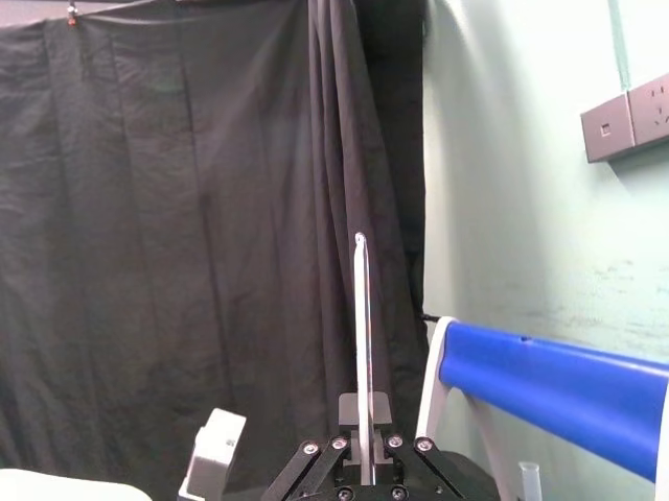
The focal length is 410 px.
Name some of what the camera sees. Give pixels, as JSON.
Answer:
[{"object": "thermometer", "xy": [362, 334]}]

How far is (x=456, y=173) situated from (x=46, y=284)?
1.19 metres

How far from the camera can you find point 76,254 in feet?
3.73

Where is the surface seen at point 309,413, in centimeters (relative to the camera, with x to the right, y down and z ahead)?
(-7.7, 42.0, 109.8)

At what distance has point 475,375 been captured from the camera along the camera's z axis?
42.6 cm

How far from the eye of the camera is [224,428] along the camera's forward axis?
10.62 inches

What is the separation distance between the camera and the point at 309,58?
43.07 inches

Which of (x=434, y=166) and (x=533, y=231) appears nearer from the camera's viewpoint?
(x=533, y=231)

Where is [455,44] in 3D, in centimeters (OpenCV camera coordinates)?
(31.1, -57.0, 109.1)

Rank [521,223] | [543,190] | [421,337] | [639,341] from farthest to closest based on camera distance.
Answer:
[421,337]
[521,223]
[543,190]
[639,341]

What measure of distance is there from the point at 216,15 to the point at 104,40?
326mm

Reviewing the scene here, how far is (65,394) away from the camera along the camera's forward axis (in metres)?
1.13

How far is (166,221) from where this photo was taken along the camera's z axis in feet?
3.76

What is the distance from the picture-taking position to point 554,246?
0.83 meters

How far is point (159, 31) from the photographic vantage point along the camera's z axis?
1158 millimetres

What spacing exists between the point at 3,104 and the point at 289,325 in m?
1.01

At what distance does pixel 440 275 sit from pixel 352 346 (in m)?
0.46

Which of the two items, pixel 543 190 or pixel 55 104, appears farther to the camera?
pixel 55 104
